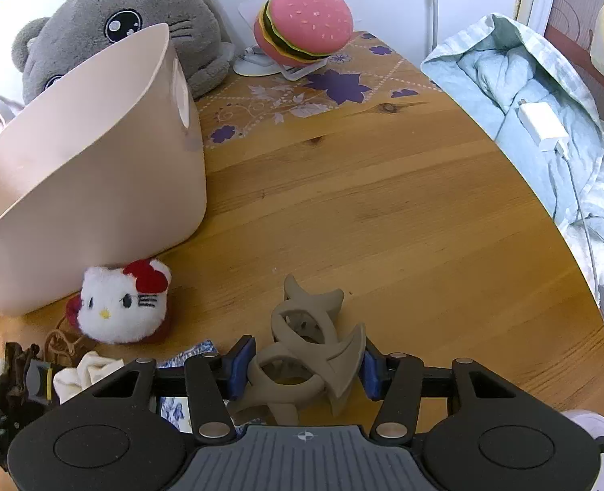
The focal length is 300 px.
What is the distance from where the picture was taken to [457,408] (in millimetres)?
62

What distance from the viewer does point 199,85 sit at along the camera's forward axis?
0.301 meters

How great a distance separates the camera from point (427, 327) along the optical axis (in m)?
0.167

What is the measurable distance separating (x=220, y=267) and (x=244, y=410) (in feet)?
0.370

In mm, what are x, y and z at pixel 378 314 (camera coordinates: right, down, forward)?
(47, 41, 175)

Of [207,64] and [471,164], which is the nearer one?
[471,164]

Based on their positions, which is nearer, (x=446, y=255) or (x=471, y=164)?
(x=446, y=255)

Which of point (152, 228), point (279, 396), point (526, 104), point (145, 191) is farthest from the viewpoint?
point (526, 104)

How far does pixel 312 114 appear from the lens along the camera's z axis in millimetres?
272

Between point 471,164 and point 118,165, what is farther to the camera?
point 471,164

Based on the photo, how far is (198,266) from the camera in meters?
0.206

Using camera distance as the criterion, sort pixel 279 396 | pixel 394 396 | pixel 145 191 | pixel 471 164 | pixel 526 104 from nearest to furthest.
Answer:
1. pixel 394 396
2. pixel 279 396
3. pixel 145 191
4. pixel 471 164
5. pixel 526 104

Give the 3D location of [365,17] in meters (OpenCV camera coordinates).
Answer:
(0.094, -0.351, 0.356)

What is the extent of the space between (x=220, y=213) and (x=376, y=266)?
12.2 centimetres

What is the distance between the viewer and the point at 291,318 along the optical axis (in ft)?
0.462

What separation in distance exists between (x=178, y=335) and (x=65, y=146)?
0.280 metres

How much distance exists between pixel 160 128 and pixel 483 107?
1.291 feet

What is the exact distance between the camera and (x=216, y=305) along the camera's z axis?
19.0 centimetres

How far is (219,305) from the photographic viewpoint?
0.624 ft

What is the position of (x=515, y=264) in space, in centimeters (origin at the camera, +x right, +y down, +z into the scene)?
(15.5, 1.0, 17.9)

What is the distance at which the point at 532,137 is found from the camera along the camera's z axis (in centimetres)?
27.7

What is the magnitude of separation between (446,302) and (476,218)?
0.243ft

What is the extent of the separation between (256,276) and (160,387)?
0.392 ft
